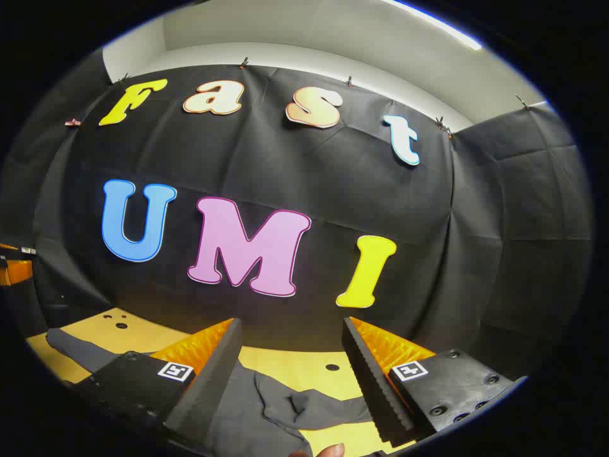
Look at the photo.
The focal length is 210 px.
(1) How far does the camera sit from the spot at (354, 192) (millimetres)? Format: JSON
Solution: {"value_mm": 676}
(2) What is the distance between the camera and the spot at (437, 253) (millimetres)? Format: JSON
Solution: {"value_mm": 744}
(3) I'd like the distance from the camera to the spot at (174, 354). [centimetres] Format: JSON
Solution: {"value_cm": 7.2}
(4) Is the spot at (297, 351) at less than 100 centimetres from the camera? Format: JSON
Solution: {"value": true}
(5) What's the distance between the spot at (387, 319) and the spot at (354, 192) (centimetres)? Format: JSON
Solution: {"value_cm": 60.0}
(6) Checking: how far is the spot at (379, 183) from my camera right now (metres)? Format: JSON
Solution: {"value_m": 0.701}
